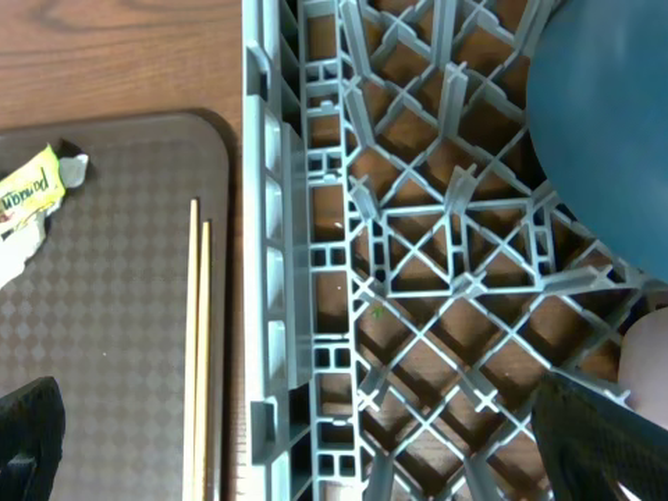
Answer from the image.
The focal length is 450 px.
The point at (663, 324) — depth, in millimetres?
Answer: 226 millimetres
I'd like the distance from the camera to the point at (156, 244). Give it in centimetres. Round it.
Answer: 35 centimetres
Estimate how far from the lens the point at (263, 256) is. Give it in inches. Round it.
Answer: 9 inches
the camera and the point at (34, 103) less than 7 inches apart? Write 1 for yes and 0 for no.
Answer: 0
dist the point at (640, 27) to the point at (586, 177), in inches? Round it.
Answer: 3 inches
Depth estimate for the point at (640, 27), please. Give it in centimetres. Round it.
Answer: 21 centimetres
